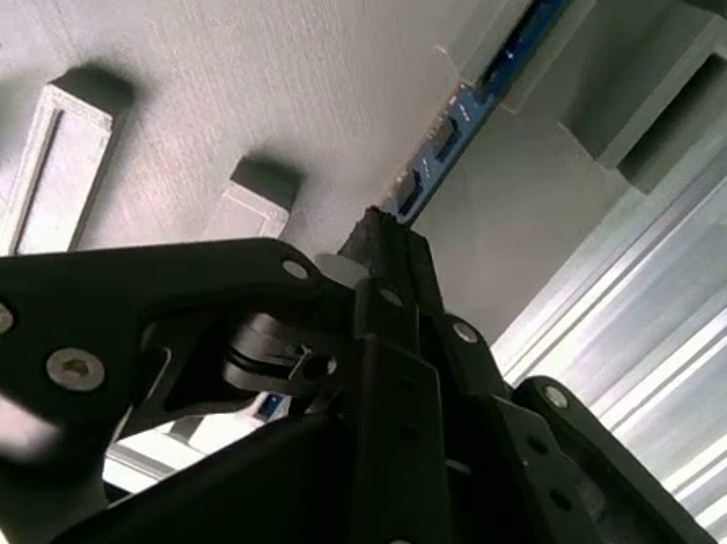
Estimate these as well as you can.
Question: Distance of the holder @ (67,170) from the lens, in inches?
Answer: 6.3 inches

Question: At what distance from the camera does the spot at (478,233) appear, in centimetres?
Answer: 17.6 centimetres

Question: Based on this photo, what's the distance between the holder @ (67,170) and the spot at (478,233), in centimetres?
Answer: 10.7 centimetres

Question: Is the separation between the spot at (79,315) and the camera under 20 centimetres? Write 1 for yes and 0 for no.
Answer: 1

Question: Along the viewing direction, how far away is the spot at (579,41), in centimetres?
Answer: 15.1 centimetres

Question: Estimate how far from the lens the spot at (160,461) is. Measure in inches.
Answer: 9.2 inches

